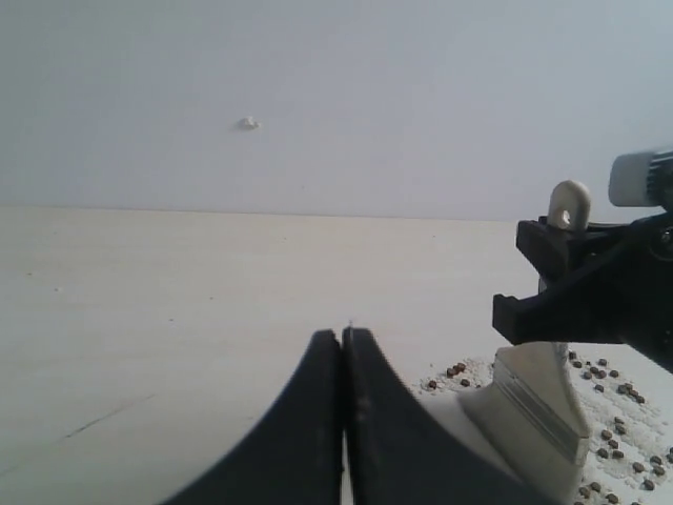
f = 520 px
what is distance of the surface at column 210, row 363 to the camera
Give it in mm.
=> I'd estimate 427 mm.
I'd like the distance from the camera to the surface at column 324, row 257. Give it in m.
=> Close to 0.625 m.
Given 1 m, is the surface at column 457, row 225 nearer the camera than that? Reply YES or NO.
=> YES
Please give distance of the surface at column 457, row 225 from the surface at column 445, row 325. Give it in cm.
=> Around 28.4 cm.
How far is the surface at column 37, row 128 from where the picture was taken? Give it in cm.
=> The camera is 56.9 cm from the surface at column 37, row 128.
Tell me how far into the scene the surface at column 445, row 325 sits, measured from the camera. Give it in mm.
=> Maybe 537 mm.
